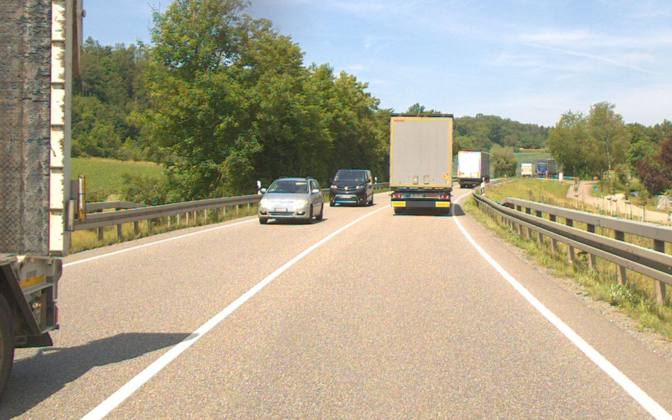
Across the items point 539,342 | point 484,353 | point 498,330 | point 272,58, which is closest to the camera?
point 484,353

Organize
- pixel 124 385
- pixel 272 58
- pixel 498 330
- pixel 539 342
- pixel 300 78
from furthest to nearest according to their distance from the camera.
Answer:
pixel 300 78 > pixel 272 58 > pixel 498 330 > pixel 539 342 > pixel 124 385

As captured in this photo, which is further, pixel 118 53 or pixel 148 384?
pixel 118 53

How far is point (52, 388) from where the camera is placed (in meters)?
6.83

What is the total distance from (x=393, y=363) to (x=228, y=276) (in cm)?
693

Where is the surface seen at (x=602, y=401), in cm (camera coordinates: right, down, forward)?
(189, 130, 629)

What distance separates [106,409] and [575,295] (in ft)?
24.9

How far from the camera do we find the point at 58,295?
6.85 meters

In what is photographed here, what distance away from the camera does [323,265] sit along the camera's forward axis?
15.9 metres

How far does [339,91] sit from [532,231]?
49887 mm

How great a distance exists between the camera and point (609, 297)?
11.5m

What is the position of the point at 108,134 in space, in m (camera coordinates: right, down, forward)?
(-1.91, -0.62, 7.75)

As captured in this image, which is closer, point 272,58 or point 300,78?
point 272,58

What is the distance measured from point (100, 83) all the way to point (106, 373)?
2.28 meters

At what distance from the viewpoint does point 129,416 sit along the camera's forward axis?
6.00 meters

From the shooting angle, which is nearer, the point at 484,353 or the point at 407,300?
the point at 484,353

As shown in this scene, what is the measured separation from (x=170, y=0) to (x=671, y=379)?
51.3 meters

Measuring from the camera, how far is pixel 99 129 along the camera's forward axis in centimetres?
768

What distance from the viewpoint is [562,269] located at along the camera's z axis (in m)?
15.1

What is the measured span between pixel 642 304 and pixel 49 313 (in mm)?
6926

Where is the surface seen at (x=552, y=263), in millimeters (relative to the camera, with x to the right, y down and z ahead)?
(3966, 934, 16266)

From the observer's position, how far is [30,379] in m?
6.43

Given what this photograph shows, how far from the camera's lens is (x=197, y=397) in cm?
646
